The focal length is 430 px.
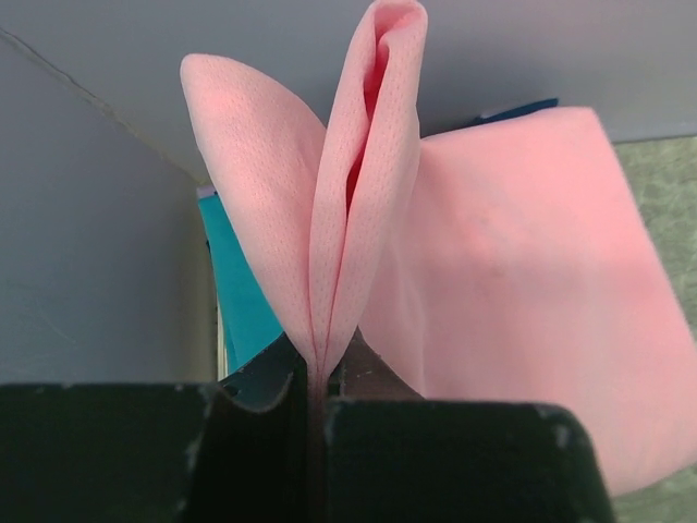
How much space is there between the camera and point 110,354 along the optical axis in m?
0.254

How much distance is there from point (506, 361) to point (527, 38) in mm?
158

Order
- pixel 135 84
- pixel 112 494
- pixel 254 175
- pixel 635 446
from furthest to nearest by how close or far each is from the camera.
pixel 135 84 → pixel 635 446 → pixel 254 175 → pixel 112 494

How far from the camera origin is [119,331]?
0.263 meters

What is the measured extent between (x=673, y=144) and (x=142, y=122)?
370 mm

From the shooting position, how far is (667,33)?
209mm

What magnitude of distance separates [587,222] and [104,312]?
0.896 feet

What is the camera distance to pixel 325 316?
0.094m

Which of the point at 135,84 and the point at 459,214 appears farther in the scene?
the point at 135,84

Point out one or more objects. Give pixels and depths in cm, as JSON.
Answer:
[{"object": "light pink t-shirt", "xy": [523, 272], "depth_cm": 20.7}]

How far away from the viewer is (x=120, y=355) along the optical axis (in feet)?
0.861

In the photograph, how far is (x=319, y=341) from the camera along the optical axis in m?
0.094

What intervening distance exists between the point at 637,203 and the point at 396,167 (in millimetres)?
284

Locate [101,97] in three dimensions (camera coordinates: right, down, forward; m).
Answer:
(-0.144, -0.098, 0.248)

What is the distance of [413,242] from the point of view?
20.9 cm

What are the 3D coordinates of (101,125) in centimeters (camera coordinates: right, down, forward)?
(-15.0, -8.5, 25.8)

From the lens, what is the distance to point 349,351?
0.100m

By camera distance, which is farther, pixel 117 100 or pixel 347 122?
pixel 117 100
